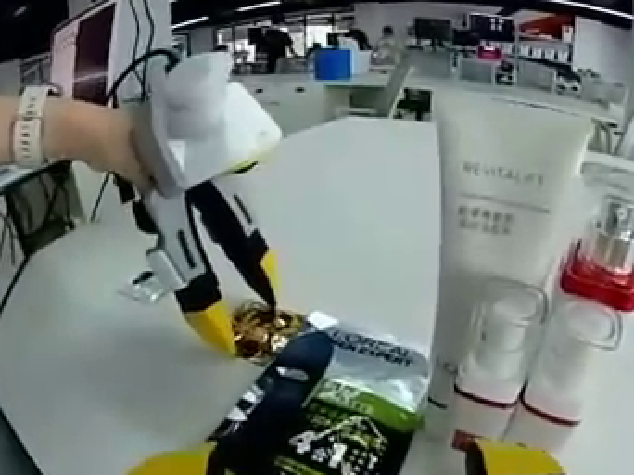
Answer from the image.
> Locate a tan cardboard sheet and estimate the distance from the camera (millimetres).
I don't see any tan cardboard sheet in this image.
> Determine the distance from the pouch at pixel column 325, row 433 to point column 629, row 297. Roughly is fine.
Approximately 178 mm
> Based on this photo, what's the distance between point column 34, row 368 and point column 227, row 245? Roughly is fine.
Approximately 215 mm
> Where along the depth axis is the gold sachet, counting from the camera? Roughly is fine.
Approximately 312 mm
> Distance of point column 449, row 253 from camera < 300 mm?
Yes
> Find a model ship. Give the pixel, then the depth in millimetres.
I can't answer that: there isn't a model ship in the photo.
